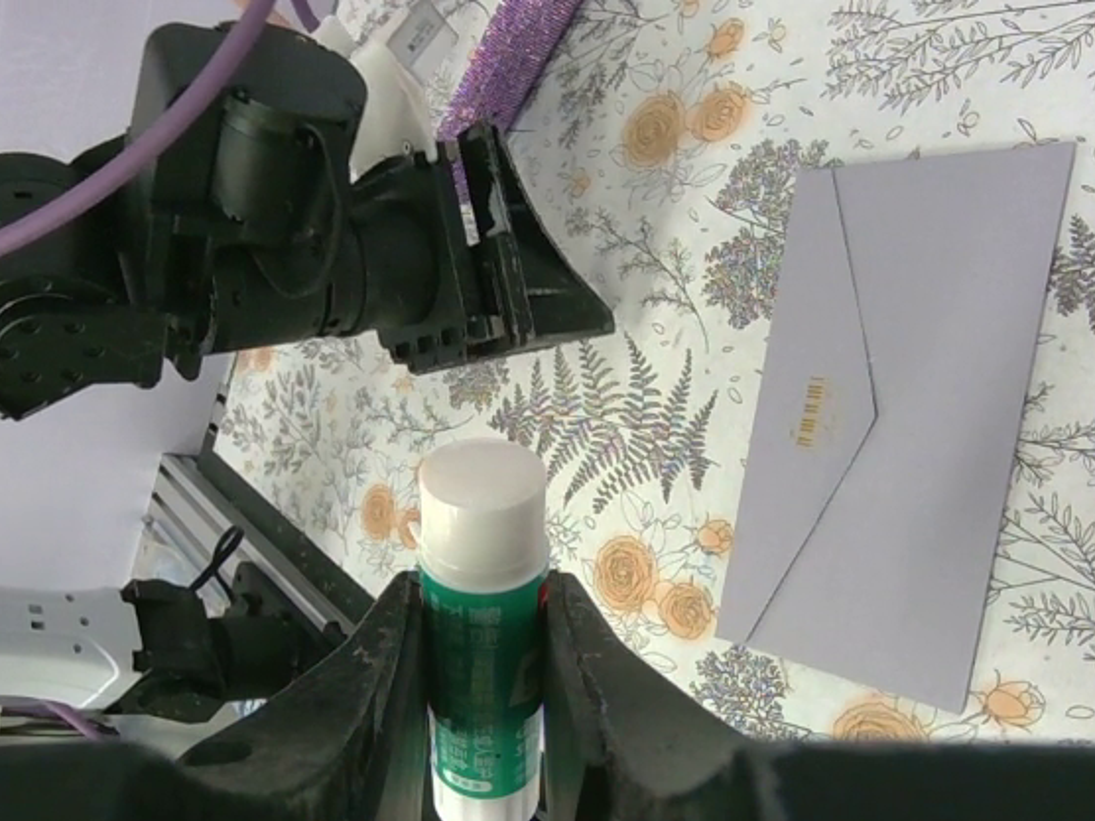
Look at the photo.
Edge to edge, how wide is the envelope? A rough figure will do.
Answer:
11 cm, roughly.
Tell me how far it is between the glue stick at (479, 473) and the envelope at (920, 237). A rough figure will do.
Answer:
approx 31 cm
Which one's further back, the envelope or the green label?
Answer:
I'd go with the envelope.
